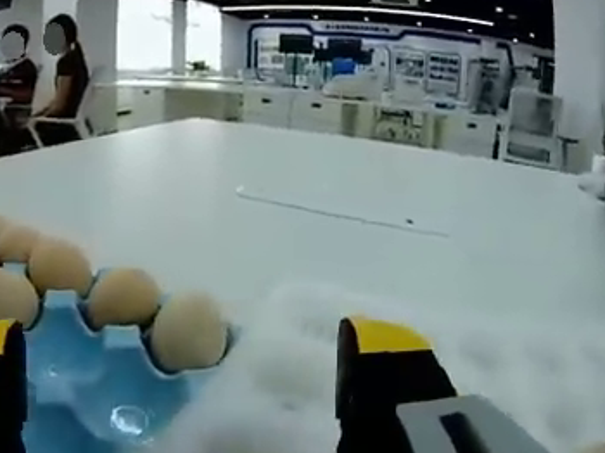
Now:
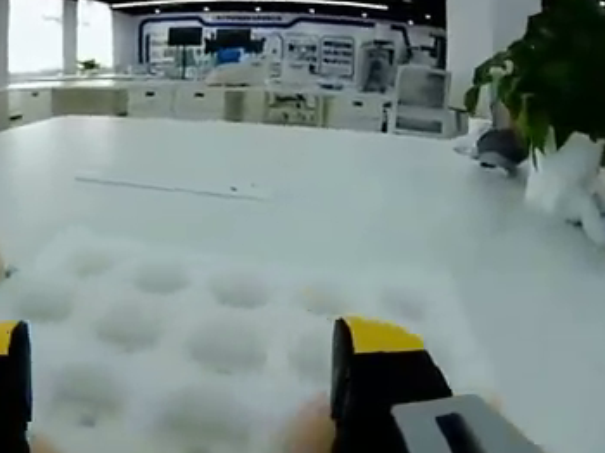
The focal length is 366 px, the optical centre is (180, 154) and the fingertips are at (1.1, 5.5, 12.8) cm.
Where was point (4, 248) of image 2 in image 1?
[155, 274]
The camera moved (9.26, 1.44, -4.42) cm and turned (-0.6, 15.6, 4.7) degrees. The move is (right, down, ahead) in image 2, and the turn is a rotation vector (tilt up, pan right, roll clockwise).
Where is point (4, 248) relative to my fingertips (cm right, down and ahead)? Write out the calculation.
Same point in image 1: (155, 274)
Lens distortion: too large to triangulate
Estimated depth ~ 32.0 cm
Right of the camera ~ -17.3 cm
Down from the camera ~ 9.2 cm
From the fingertips = (right, down, depth) - fingertips = (-17.3, 9.2, 32.0) - (1.1, 5.5, 12.8) = (-18.4, 3.7, 19.2) cm
If I closed now, would that point be between the fingertips? no
